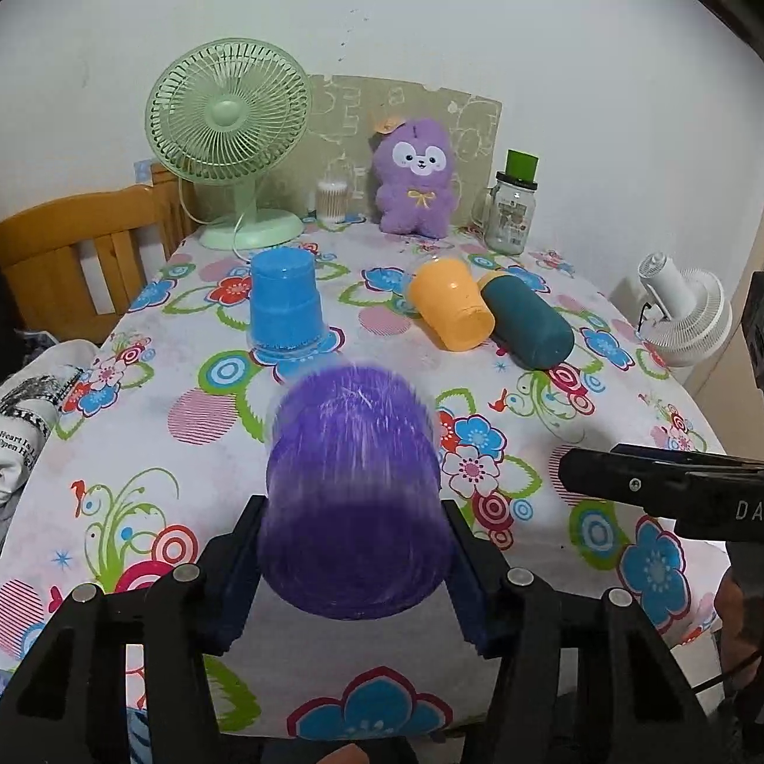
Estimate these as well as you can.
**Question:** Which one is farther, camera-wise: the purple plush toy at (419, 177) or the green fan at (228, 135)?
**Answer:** The purple plush toy

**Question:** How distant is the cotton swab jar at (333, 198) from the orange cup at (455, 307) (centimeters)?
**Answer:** Approximately 39.6 cm

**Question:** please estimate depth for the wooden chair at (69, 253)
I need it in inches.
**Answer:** Approximately 21.6 in

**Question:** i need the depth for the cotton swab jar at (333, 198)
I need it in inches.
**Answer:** Approximately 21.8 in

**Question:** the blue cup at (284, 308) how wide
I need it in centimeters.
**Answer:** Approximately 5.9 cm

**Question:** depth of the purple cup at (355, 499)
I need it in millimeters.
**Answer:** Approximately 83 mm

